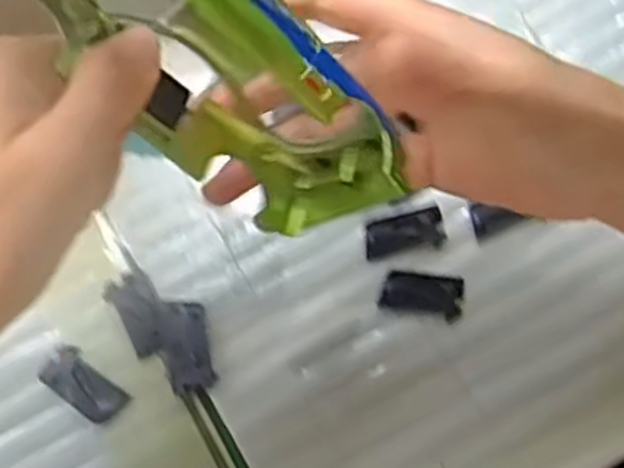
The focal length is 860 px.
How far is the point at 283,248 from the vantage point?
1.167 ft

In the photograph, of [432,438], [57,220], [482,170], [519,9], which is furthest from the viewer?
[519,9]

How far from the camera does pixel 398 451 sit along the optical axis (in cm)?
33.4

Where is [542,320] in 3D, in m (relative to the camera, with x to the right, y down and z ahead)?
(0.092, 0.035, 0.344)

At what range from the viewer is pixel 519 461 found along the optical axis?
33.2 cm

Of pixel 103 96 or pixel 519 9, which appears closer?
pixel 103 96

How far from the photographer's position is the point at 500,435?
1.097 ft

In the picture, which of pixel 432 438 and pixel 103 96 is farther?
pixel 432 438

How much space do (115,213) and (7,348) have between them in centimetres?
6.9

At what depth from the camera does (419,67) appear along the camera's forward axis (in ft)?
0.69

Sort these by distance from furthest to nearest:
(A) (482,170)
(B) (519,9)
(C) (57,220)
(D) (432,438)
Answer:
(B) (519,9)
(D) (432,438)
(A) (482,170)
(C) (57,220)

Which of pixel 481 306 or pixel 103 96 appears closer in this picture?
pixel 103 96

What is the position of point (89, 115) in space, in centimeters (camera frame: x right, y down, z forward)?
(-5.5, -2.9, 21.3)

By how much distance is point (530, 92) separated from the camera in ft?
0.75

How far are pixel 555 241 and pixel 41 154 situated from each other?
0.723 feet

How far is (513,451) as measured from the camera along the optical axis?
333mm

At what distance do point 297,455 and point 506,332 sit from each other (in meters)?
0.10

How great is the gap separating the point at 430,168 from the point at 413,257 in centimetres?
6.3

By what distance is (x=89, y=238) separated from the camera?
0.36 metres

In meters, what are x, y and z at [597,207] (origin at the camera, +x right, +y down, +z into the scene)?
(0.095, -0.009, 0.286)

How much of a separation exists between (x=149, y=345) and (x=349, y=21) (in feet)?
0.51

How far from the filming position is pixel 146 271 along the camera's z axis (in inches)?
13.96

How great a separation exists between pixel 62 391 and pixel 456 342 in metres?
0.16
